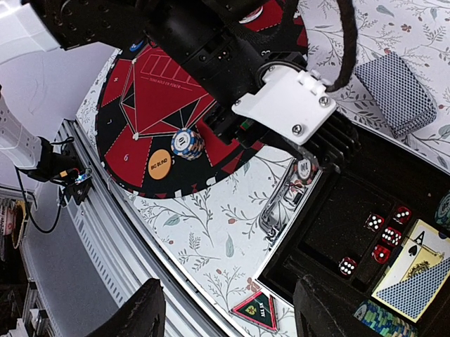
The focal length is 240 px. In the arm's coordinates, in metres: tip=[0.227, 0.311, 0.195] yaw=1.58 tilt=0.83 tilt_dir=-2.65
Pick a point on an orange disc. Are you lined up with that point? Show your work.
Orange disc: pixel (159, 163)
Going straight down, the gripper lands at: (300, 251)
Error right in the image ≈ -0.209 m
Error up in the image ≈ 0.133 m
Image right, in the arm's axes = (cos(yaw), sin(yaw)) = (cos(1.58), sin(1.58)) = (-0.009, 1.000)
Image up, in the arm's axes = (-sin(yaw), cos(yaw)) = (-1.000, -0.009)
Move = error right × image right + error up × image up = -0.209 × (-0.009, 1.000) + 0.133 × (-1.000, -0.009) = (-0.131, -0.210) m
Target = tip + move = (0.227, 0.311) + (-0.131, -0.210) = (0.096, 0.101) m
Distance to move = √((-0.131)² + (-0.210)²) = 0.248 m
Lined up (within 0.02 m)? 0.248 ≥ 0.02, so no
